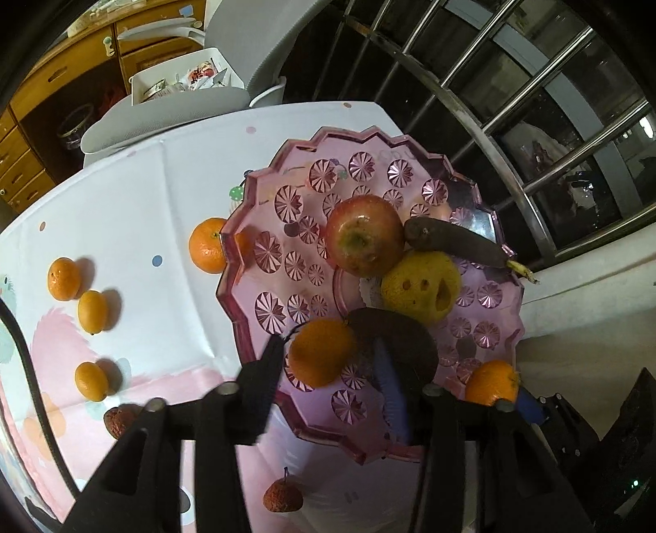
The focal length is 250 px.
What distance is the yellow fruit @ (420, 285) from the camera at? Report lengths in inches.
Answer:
7.2
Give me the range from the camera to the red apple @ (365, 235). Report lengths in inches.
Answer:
7.1
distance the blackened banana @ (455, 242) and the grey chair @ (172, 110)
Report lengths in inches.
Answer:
13.5
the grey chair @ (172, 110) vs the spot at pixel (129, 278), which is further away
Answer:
grey chair @ (172, 110)
